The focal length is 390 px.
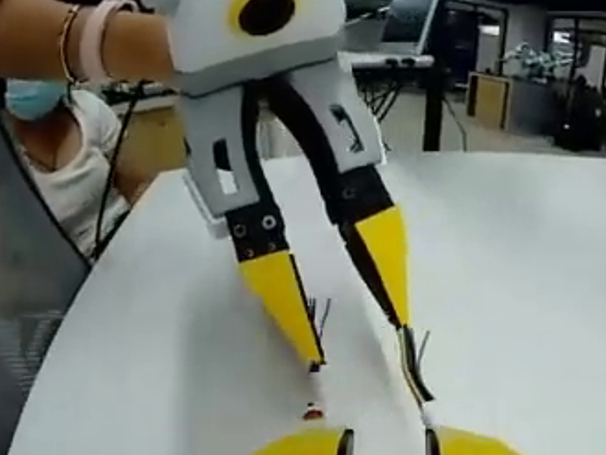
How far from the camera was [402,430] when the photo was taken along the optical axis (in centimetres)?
16.3

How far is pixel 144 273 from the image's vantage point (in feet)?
1.016

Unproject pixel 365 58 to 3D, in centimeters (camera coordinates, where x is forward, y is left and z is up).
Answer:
(56.7, -8.8, 26.8)

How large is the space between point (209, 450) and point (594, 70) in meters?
6.172

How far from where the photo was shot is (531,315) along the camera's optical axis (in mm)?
228

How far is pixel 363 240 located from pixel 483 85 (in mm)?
5408

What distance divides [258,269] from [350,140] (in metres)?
0.071

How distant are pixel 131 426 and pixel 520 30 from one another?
6607 mm

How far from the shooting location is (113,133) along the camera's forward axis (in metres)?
0.785

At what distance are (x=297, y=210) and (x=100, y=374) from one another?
257 mm

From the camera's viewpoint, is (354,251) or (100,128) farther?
(100,128)

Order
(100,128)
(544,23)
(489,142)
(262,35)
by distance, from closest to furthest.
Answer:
1. (262,35)
2. (100,128)
3. (489,142)
4. (544,23)

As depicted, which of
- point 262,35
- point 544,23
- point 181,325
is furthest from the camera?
point 544,23

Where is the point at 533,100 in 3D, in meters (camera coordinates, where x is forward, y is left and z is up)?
(4.254, -2.904, 1.744)

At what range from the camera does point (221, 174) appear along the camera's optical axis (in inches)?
6.72

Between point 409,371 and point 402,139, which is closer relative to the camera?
point 409,371

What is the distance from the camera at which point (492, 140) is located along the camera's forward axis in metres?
3.990

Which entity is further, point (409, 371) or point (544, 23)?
point (544, 23)

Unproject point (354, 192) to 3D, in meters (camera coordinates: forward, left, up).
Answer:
(0.166, -0.022, 0.015)

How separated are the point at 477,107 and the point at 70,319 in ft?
17.995

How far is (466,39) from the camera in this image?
513.0 centimetres

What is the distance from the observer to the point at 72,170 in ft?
2.172

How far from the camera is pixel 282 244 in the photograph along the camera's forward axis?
0.158 m
